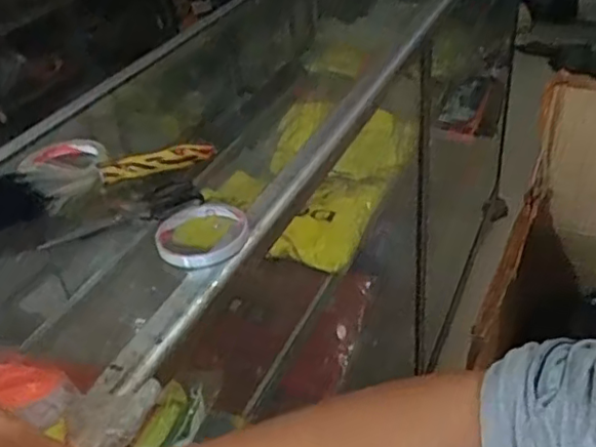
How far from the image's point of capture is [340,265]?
88.4 centimetres

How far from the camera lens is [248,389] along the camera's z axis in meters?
0.976

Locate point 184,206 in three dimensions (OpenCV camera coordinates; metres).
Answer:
(-0.108, -0.016, 0.623)

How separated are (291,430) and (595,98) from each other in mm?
853

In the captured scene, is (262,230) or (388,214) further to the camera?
(388,214)

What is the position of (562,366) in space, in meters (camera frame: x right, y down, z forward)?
(0.139, 0.075, 0.337)

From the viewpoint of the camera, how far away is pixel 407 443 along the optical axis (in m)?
0.371

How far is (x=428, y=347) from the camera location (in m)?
2.108

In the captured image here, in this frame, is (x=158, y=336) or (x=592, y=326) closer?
(x=158, y=336)

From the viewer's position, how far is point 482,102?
5.431 feet

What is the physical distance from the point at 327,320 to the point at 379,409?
0.684m

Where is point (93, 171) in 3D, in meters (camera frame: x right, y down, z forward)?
(-0.200, -0.051, 0.647)

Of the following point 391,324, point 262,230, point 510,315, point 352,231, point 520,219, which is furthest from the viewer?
point 391,324

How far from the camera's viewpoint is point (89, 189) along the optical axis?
2.097ft

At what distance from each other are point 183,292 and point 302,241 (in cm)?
35.8

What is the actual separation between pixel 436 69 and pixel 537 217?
475 mm

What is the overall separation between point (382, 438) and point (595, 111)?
2.669 ft

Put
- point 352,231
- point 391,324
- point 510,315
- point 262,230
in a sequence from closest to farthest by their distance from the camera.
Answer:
point 262,230
point 352,231
point 510,315
point 391,324

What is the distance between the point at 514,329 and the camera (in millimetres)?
1118

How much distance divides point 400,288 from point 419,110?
435 mm

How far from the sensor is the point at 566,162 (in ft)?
3.375

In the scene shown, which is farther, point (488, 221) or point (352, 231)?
point (488, 221)

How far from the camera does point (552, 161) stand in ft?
3.416
